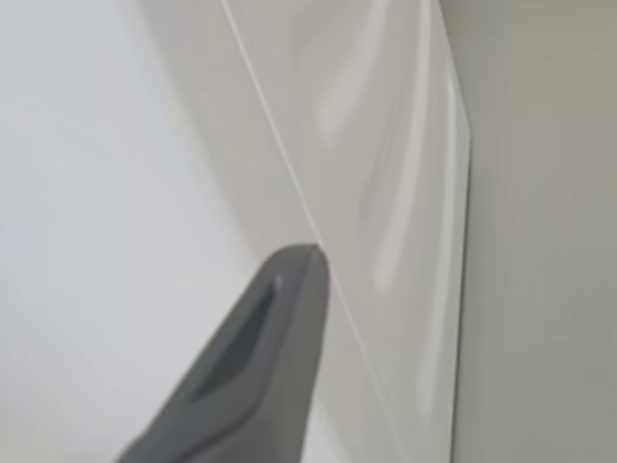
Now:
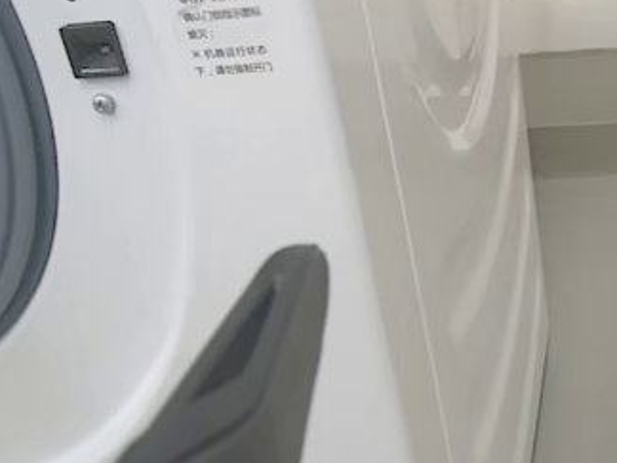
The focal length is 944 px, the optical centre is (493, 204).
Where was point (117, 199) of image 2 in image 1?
out of view
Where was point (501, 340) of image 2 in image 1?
[402, 146]
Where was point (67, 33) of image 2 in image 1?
out of view
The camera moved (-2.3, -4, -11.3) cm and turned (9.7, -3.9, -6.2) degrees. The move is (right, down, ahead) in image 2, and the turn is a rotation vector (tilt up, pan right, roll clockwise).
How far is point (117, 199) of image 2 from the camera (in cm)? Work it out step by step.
Same point in image 1: out of view, so can't triangulate
Estimated depth ≈ 38.8 cm
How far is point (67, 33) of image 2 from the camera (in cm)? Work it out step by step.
Same point in image 1: out of view, so can't triangulate
Estimated depth ≈ 35.2 cm
